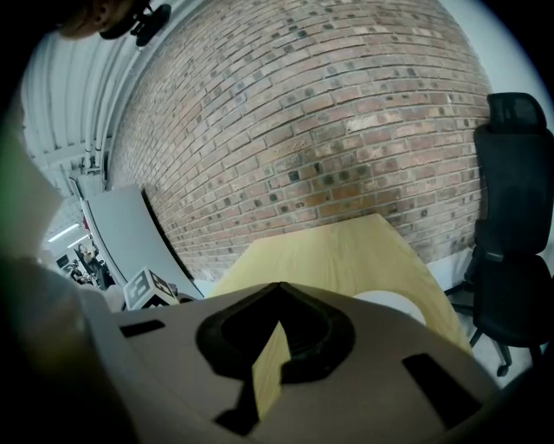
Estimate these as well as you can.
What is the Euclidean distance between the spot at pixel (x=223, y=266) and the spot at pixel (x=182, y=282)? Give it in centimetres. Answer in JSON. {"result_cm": 66}
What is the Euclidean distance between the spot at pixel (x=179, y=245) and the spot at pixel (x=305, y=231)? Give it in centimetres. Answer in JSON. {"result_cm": 118}
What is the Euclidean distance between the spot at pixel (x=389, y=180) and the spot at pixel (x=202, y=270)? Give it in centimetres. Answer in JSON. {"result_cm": 149}
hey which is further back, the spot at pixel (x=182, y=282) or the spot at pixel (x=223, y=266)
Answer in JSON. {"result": "spot at pixel (x=182, y=282)"}
